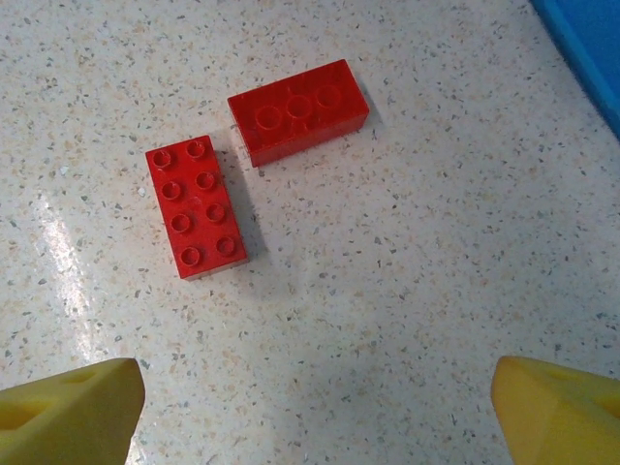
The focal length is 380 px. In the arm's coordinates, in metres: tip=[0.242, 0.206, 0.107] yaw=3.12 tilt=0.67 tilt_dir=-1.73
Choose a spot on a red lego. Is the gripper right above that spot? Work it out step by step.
Red lego: at (285, 116)
Where the gripper would land: (295, 346)
Gap right in the picture ≈ -0.006 m
Gap up in the picture ≈ 0.112 m
Picture right, in the arm's axes = (cos(yaw), sin(yaw)) = (cos(3.12), sin(3.12)) = (-1.000, 0.022)
Picture up, in the arm's axes = (-sin(yaw), cos(yaw)) = (-0.022, -1.000)
Move = gap right × picture right + gap up × picture up = -0.006 × (-1.000, 0.022) + 0.112 × (-0.022, -1.000) = (0.004, -0.112) m
Goal = tip + move = (0.242, 0.206) + (0.004, -0.112) = (0.246, 0.094) m
Distance to move = √(0.004² + (-0.112)²) = 0.112 m
Lined up (within 0.02 m)? 0.112 ≥ 0.02, so no
